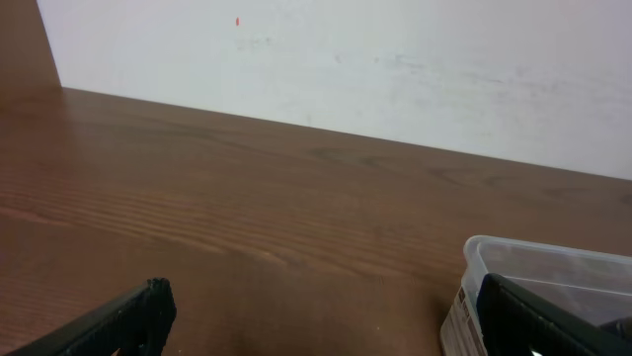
How far forward along the approach axis does the container located at 580,278 sit relative to the gripper's fingertips? Use centimeters. Return JSON.
Answer:
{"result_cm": 11.7}
How far to the side of the end effector does the container located at 580,278 lie? Use centimeters. Return JSON. Positive means left.
Answer:
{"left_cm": -20.4}
